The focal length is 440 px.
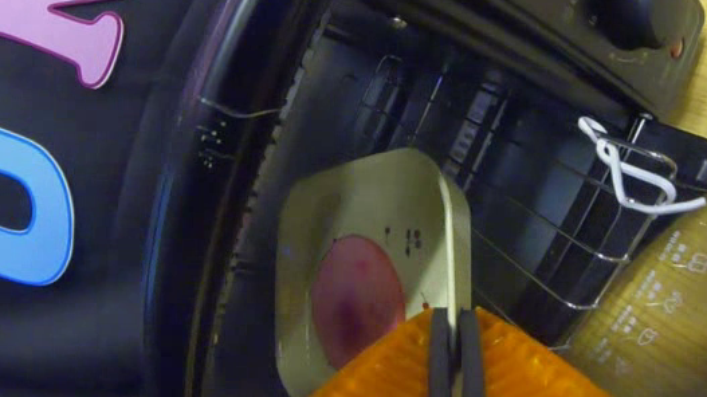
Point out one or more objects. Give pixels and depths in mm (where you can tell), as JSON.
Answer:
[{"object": "wire rack", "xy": [548, 215]}, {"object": "black toaster oven", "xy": [440, 40], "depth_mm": 114}, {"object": "pale square metal tray", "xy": [373, 228]}]

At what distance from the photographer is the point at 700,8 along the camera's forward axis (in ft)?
0.433

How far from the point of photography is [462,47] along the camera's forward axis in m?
0.117

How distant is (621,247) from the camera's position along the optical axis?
0.498 ft

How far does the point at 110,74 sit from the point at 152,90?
0.071 m

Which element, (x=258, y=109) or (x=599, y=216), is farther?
(x=599, y=216)

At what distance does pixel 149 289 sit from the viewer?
11.3cm

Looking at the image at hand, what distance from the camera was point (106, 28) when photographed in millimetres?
500

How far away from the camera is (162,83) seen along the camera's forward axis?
1.846 ft

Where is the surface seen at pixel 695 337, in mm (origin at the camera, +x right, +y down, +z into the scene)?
(145, 80, 145)

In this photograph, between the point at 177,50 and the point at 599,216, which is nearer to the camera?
the point at 599,216

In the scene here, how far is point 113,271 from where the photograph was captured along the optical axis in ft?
2.062

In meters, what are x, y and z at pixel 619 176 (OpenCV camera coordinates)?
(0.090, -0.006, 0.131)

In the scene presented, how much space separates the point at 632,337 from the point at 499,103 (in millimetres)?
158

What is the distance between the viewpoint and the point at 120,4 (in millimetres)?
496

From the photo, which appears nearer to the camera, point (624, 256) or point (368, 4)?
point (368, 4)

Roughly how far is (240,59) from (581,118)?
11.8 cm

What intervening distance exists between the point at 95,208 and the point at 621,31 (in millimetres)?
685
